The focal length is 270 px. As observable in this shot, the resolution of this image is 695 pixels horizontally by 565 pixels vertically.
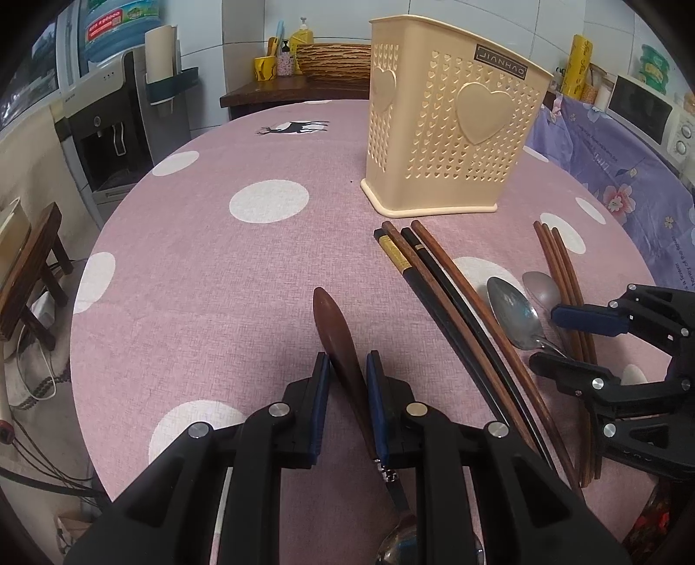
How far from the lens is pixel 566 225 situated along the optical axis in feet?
0.791

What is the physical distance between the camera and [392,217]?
0.673 ft

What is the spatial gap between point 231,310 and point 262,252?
0.049 meters

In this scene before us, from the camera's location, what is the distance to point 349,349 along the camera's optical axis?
130 mm

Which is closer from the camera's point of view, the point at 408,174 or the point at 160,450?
the point at 160,450

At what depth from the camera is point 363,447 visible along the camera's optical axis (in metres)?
0.107

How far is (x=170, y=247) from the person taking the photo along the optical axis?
17.5 cm

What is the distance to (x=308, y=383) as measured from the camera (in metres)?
0.098

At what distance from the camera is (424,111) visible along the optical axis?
0.449ft

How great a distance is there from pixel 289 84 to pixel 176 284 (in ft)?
2.615

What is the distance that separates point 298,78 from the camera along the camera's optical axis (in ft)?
2.356

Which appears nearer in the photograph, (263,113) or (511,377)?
(511,377)

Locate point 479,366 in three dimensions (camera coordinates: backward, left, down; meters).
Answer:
(-0.128, -0.071, 0.041)

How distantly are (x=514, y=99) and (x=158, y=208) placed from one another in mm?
329

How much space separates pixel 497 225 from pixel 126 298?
0.317 metres

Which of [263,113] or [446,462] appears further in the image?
[263,113]

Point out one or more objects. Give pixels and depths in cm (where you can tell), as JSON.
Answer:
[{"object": "spoon", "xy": [336, 335], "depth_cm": 13.2}, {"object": "water dispenser", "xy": [112, 117]}, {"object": "wooden stool", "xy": [30, 269]}, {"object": "pink dotted table", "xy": [208, 269], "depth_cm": 16.4}, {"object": "purple floral cloth", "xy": [609, 165]}, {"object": "cream utensil basket", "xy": [451, 130], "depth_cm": 15.1}]

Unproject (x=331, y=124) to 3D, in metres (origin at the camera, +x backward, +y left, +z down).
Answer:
(-0.349, 0.026, -0.256)
